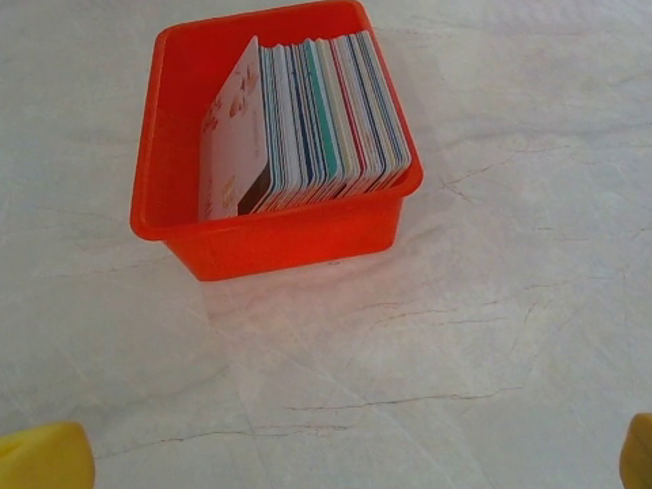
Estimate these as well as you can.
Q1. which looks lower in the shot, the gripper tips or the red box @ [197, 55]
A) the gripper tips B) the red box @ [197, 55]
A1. A

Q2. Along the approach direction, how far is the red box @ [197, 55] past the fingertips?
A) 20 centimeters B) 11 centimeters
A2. A

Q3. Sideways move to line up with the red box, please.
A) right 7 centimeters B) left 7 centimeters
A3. B

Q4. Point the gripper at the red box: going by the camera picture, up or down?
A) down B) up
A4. B

